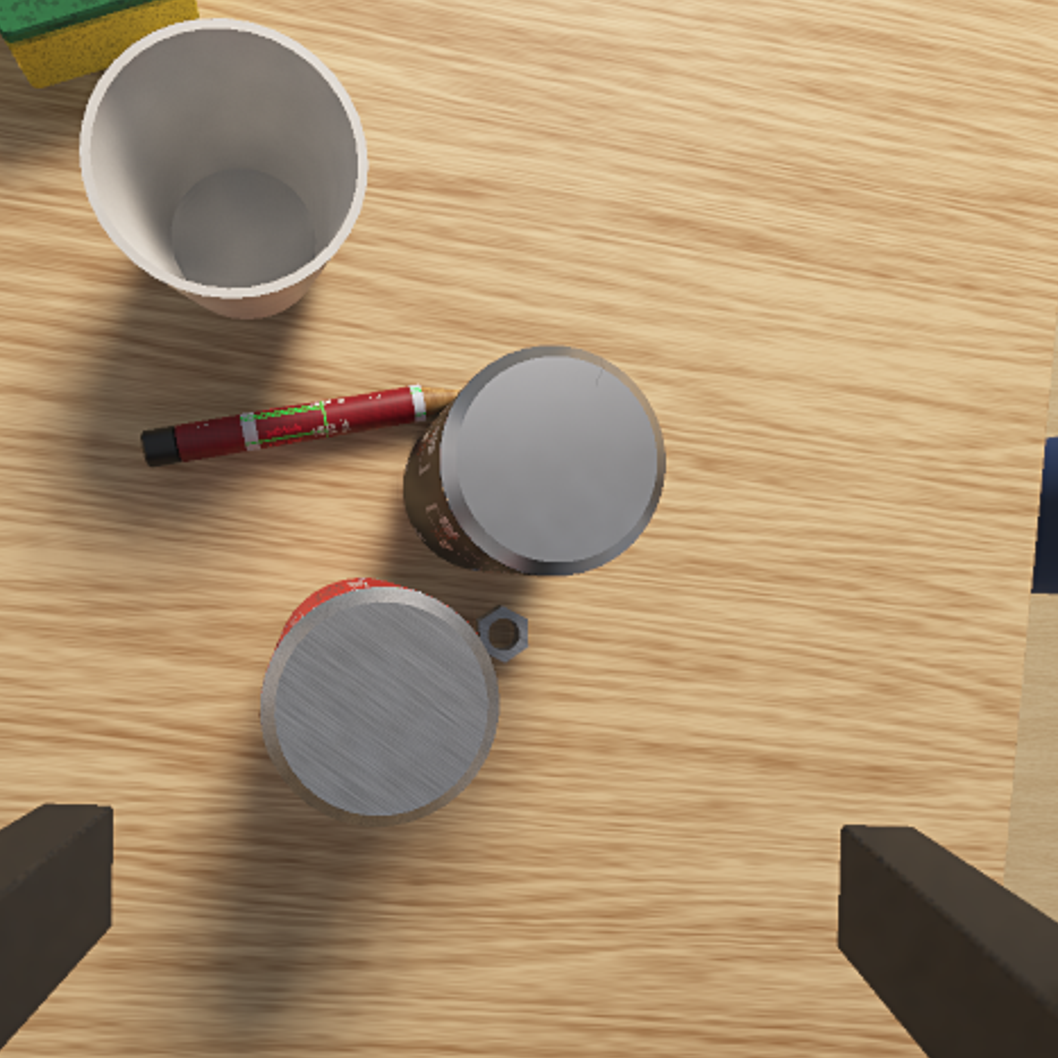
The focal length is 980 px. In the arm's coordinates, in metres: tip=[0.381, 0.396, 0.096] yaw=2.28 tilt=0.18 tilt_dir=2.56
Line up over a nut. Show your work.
Nut: at (517, 640)
Going straight down, the gripper lands at: (392, 715)
Offset right in the image ≈ 0.059 m
Offset up in the image ≈ 0.012 m
Image right, in the arm's axes = (cos(yaw), sin(yaw)) = (cos(2.28), sin(2.28)) = (-0.651, 0.759)
Image up, in the arm's axes = (-sin(yaw), cos(yaw)) = (-0.759, -0.651)
Move = offset right * image right + offset up * image up = 0.059 * (-0.651, 0.759) + 0.012 * (-0.759, -0.651) = (-0.048, 0.037) m
Goal = tip + move = (0.381, 0.396) + (-0.048, 0.037) = (0.333, 0.433) m
Distance to move = sqrt((-0.048)^2 + 0.037^2) = 0.061 m
Already lined up (within 0.02 m)? 0.061 >= 0.02, so no
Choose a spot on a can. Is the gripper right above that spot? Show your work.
Can: at (377, 703)
Going straight down, the gripper lands at: (392, 715)
Offset right in the image ≈ -0.005 m
Offset up in the image ≈ 0.004 m
Image right, in the arm's axes = (cos(yaw), sin(yaw)) = (cos(2.28), sin(2.28)) = (-0.651, 0.759)
Image up, in the arm's axes = (-sin(yaw), cos(yaw)) = (-0.759, -0.651)
Move = offset right * image right + offset up * image up = -0.005 * (-0.651, 0.759) + 0.004 * (-0.759, -0.651) = (0.000, -0.006) m
Goal = tip + move = (0.381, 0.396) + (0.000, -0.006) = (0.381, 0.390) m
Distance to move = sqrt(0.000^2 + (-0.006)^2) = 0.006 m
Lined up (within 0.02 m)? 0.006 < 0.02, so yes
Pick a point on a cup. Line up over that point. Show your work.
Cup: at (225, 164)
Going straight down, the gripper lands at: (392, 715)
Offset right in the image ≈ -0.059 m
Offset up in the image ≈ 0.193 m
Image right, in the arm's axes = (cos(yaw), sin(yaw)) = (cos(2.28), sin(2.28)) = (-0.651, 0.759)
Image up, in the arm's axes = (-sin(yaw), cos(yaw)) = (-0.759, -0.651)
Move = offset right * image right + offset up * image up = -0.059 * (-0.651, 0.759) + 0.193 * (-0.759, -0.651) = (-0.108, -0.170) m
Goal = tip + move = (0.381, 0.396) + (-0.108, -0.170) = (0.273, 0.226) m
Distance to move = sqrt((-0.108)^2 + (-0.170)^2) = 0.201 m
Already lined up (within 0.02 m)? 0.201 >= 0.02, so no
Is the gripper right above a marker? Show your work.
Marker: at (291, 424)
Going straight down, the gripper lands at: (392, 715)
Offset right in the image ≈ -0.031 m
Offset up in the image ≈ 0.093 m
Image right, in the arm's axes = (cos(yaw), sin(yaw)) = (cos(2.28), sin(2.28)) = (-0.651, 0.759)
Image up, in the arm's axes = (-sin(yaw), cos(yaw)) = (-0.759, -0.651)
Move = offset right * image right + offset up * image up = -0.031 * (-0.651, 0.759) + 0.093 * (-0.759, -0.651) = (-0.050, -0.084) m
Goal = tip + move = (0.381, 0.396) + (-0.050, -0.084) = (0.331, 0.312) m
Distance to move = sqrt((-0.050)^2 + (-0.084)^2) = 0.098 m
Lined up (within 0.02 m)? 0.098 >= 0.02, so no
